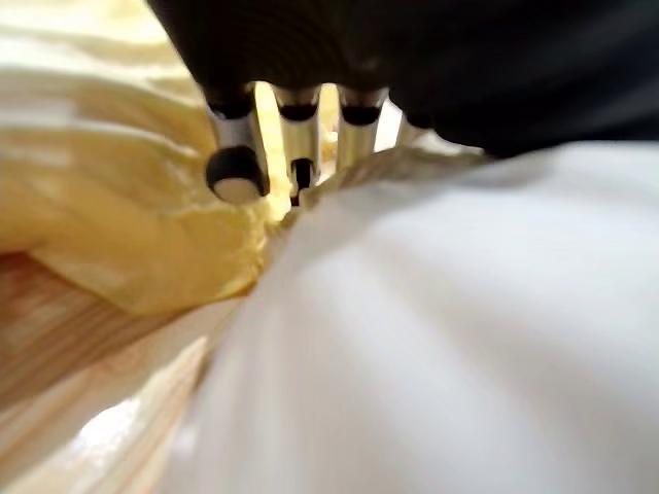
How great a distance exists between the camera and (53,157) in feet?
0.364

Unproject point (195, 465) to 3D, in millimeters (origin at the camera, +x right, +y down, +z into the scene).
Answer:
(-46, 68, 101)

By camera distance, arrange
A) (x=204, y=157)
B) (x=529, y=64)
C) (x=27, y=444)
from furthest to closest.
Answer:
(x=204, y=157) → (x=27, y=444) → (x=529, y=64)

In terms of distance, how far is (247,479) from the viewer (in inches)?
3.26

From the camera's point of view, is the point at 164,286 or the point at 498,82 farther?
the point at 164,286

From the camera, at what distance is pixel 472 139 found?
82 millimetres

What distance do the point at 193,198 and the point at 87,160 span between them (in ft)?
0.126

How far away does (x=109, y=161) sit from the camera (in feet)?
0.399

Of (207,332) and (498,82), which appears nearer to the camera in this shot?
(498,82)

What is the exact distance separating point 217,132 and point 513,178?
0.289 ft

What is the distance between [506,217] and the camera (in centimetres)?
7.6

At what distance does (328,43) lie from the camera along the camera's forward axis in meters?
0.062

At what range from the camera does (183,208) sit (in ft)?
0.454

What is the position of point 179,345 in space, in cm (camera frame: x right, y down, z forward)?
(-6.9, 3.9, 13.6)

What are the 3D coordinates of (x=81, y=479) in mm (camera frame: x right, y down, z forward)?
(-83, 72, 99)

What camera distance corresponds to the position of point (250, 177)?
0.336ft

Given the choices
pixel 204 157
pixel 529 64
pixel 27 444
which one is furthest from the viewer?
pixel 204 157

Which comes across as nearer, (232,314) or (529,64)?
(529,64)

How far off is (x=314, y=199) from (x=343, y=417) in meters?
0.079

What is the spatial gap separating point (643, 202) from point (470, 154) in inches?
1.65

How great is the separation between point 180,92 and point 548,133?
14.5cm

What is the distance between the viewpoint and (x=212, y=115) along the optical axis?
0.299 feet

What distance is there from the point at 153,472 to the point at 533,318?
125 millimetres
